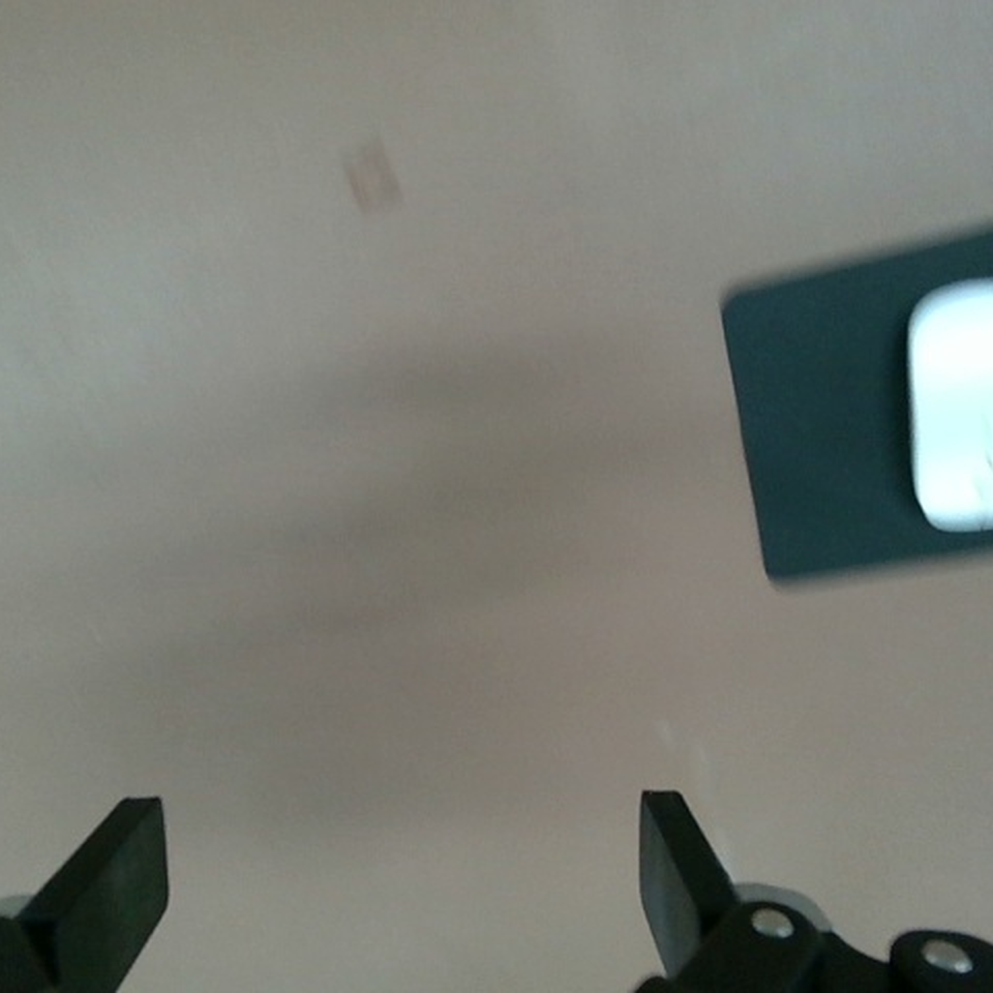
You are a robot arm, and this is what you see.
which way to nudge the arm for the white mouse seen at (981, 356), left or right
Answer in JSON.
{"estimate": "right"}
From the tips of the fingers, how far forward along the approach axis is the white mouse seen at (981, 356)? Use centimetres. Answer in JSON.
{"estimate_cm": 20.9}
